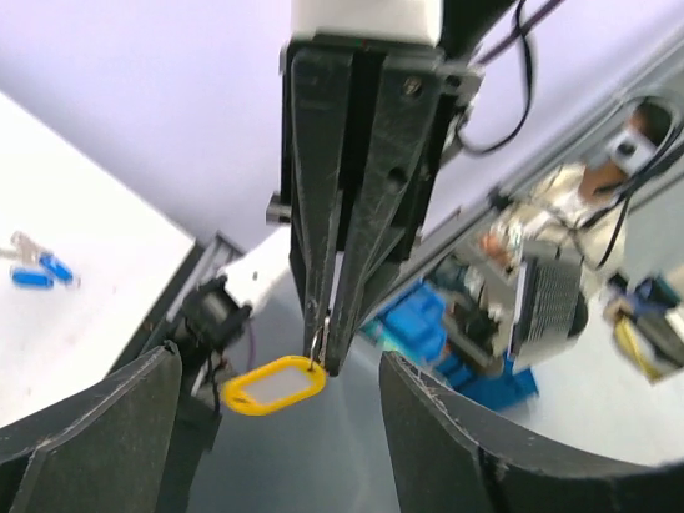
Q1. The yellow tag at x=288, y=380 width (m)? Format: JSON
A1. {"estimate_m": 0.020}

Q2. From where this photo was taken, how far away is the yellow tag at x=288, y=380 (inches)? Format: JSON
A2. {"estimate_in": 7.7}

